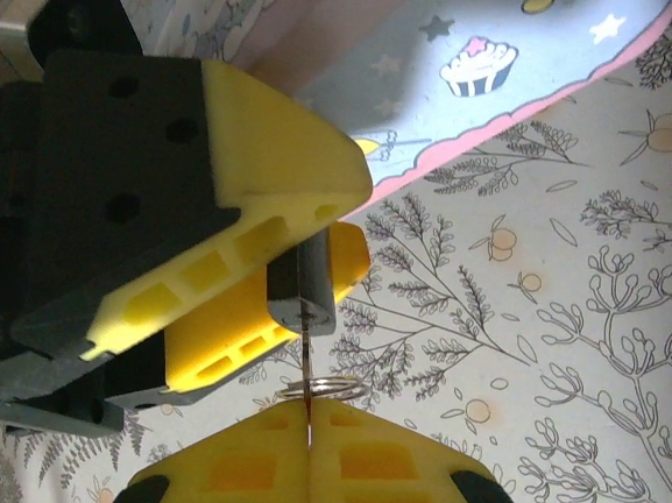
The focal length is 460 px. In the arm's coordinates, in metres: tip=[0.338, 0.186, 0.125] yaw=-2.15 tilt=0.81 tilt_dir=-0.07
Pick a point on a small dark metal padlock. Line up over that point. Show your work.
Small dark metal padlock: at (304, 283)
Going straight down, the gripper lands at: (427, 390)
Offset right in the picture ≈ 0.002 m
Offset up in the picture ≈ 0.028 m
Picture right, in the arm's axes = (cos(yaw), sin(yaw)) = (cos(-2.15), sin(-2.15)) = (-0.547, -0.837)
Picture up, in the arm's axes = (-sin(yaw), cos(yaw)) = (0.837, -0.547)
Move = offset right × picture right + offset up × picture up = 0.002 × (-0.547, -0.837) + 0.028 × (0.837, -0.547) = (0.022, -0.017) m
Target = tip + move = (0.338, 0.186) + (0.022, -0.017) = (0.360, 0.169) m
Distance to move = √(0.022² + (-0.017)²) = 0.028 m
Lined up already (within 0.02 m)? 0.028 ≥ 0.02, so no
